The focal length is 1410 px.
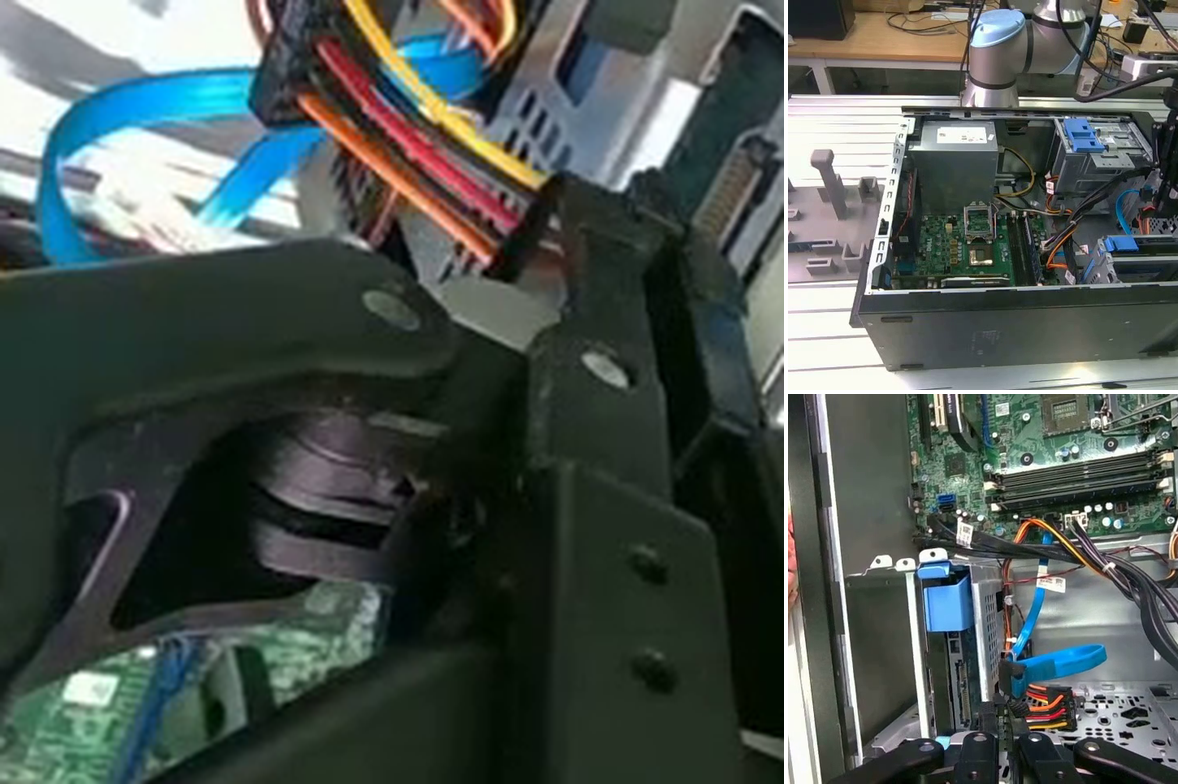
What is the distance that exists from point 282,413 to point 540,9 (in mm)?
142

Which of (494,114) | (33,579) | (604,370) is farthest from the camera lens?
(494,114)

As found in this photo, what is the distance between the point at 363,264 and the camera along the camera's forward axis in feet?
0.376

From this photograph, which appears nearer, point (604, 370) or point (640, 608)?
point (640, 608)

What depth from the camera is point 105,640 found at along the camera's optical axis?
101 mm

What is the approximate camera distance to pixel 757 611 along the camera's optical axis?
11.0cm

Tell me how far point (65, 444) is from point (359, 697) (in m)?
0.022

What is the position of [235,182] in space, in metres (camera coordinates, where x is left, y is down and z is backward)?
(0.028, -0.038, -0.260)

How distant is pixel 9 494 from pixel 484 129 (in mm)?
172

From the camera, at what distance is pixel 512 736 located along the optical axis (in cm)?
7.7

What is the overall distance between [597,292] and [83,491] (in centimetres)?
5.9

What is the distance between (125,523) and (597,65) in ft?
0.422

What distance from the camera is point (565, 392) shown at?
0.368ft

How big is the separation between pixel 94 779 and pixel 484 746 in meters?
0.366

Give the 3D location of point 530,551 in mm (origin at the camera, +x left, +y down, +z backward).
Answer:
(-9, 10, -89)

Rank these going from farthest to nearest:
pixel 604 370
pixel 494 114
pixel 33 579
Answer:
1. pixel 494 114
2. pixel 604 370
3. pixel 33 579

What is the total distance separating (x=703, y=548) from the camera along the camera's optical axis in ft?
0.310

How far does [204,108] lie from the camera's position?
7.96 inches

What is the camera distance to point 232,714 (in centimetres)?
35.6

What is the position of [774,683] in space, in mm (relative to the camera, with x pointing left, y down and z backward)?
(-29, 22, -106)

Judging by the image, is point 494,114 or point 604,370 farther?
point 494,114

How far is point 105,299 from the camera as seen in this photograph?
0.317ft
